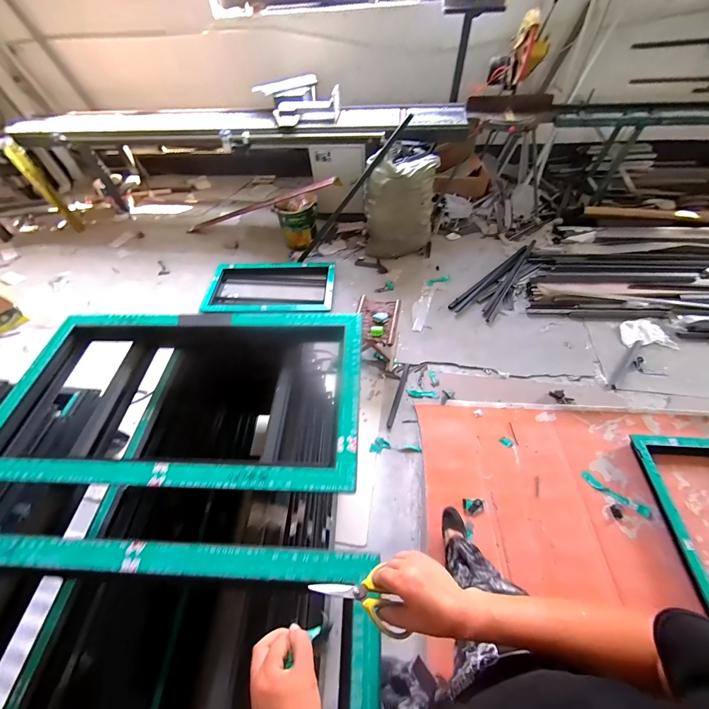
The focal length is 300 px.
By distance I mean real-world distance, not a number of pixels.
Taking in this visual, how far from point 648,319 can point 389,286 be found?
1642 mm

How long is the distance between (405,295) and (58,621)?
6.958 feet

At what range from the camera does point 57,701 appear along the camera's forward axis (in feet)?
2.005

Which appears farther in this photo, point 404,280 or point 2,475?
point 404,280

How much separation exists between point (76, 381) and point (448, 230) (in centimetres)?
273.4

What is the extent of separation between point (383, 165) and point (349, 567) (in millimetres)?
2083

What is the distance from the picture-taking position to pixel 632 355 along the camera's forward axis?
69.91 inches

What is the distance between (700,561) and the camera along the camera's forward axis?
1159mm

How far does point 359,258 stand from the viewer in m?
2.399

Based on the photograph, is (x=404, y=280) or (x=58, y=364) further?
(x=404, y=280)

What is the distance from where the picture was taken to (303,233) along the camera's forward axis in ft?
7.849

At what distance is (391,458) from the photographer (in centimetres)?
149.5

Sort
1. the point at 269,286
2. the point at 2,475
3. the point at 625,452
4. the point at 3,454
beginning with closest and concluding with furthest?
the point at 2,475 < the point at 3,454 < the point at 625,452 < the point at 269,286

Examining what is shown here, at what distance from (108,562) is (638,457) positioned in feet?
6.418

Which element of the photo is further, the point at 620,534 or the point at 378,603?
the point at 620,534

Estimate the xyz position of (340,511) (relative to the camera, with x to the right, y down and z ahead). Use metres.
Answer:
(-0.060, 0.694, 1.338)

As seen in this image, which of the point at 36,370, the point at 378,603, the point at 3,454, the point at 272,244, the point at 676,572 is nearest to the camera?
the point at 378,603

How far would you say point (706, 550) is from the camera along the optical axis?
1185 mm

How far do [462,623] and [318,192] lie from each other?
107.48 inches

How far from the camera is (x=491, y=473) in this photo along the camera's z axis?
143.5cm

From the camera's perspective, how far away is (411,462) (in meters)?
1.479

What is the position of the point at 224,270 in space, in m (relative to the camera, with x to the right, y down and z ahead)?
(-0.984, -0.636, 2.298)

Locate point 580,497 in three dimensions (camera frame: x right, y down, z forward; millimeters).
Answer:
(1001, 636, 1346)
